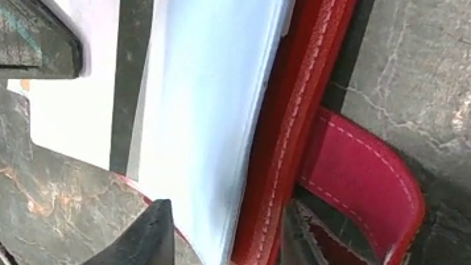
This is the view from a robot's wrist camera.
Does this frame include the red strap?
yep
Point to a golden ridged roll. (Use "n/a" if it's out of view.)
n/a
